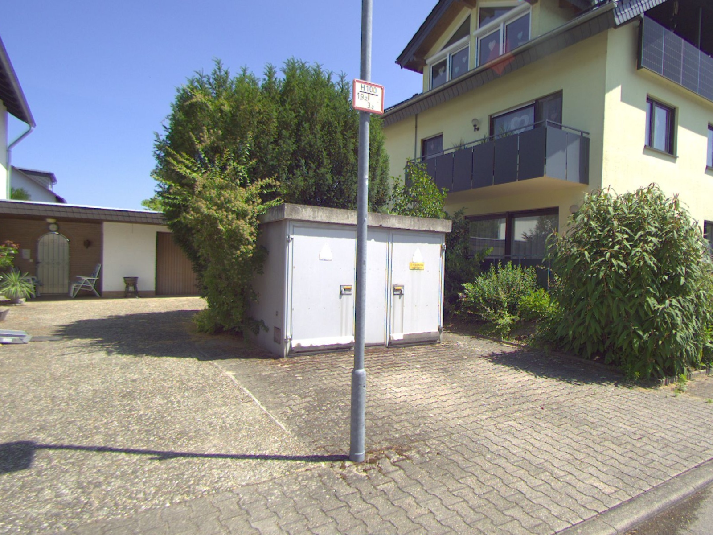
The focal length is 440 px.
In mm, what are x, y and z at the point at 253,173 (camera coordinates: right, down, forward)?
(-1801, -1587, 7822)

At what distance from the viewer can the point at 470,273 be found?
975 centimetres

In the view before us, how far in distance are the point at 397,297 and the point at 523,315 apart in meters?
2.67

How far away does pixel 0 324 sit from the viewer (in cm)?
859

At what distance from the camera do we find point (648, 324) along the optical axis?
18.8 feet

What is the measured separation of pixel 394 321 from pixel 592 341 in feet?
9.79

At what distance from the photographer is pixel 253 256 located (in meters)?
6.88

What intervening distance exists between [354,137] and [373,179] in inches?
224

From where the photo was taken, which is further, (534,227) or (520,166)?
(534,227)

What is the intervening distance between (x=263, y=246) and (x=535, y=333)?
469 centimetres

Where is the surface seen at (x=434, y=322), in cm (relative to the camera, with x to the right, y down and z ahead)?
(134, 92, 751)

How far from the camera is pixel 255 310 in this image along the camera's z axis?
7249 mm

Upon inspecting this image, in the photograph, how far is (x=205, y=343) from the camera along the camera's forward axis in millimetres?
7169

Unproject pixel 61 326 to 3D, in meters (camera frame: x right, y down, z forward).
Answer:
(-5.50, 1.05, 8.44)

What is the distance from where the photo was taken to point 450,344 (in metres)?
7.05

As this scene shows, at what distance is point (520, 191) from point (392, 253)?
244 inches

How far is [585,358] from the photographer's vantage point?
645cm

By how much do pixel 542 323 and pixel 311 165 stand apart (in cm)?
529

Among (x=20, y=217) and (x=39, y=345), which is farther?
(x=20, y=217)

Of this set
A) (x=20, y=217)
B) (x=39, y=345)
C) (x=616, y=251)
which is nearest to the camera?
(x=616, y=251)

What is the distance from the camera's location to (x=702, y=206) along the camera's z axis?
497 inches

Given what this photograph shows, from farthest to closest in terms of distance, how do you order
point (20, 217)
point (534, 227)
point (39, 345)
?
point (20, 217) > point (534, 227) > point (39, 345)

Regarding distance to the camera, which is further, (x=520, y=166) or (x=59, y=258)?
(x=59, y=258)
